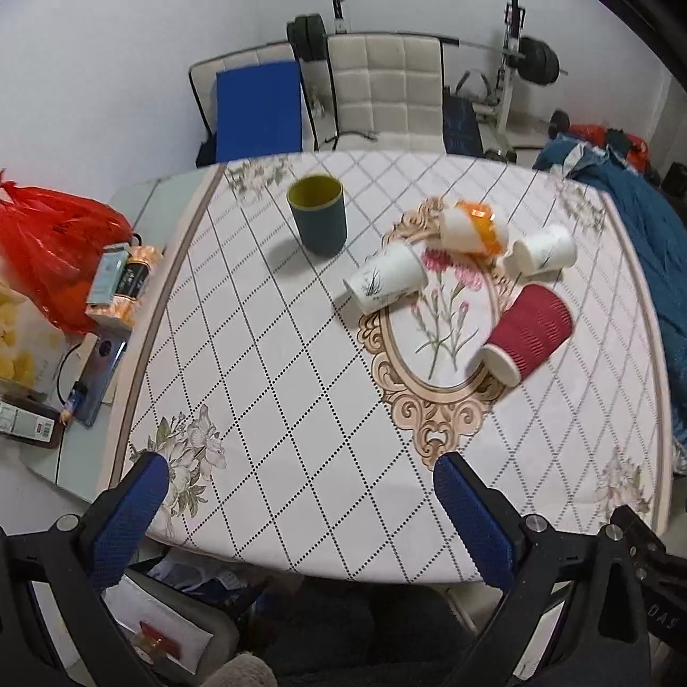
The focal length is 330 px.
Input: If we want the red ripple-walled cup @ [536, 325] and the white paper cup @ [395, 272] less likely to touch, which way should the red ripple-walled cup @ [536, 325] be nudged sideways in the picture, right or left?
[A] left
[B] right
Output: B
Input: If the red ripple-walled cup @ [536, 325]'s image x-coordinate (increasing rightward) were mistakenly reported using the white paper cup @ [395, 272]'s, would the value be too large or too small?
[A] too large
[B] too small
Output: B
